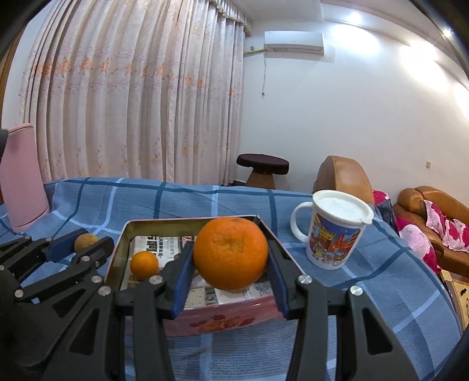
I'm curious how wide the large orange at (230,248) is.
Close to 4.3 centimetres.
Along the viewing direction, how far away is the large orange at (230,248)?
Its depth is about 9.4 centimetres.
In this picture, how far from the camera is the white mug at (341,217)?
I'd say 19.0 centimetres.
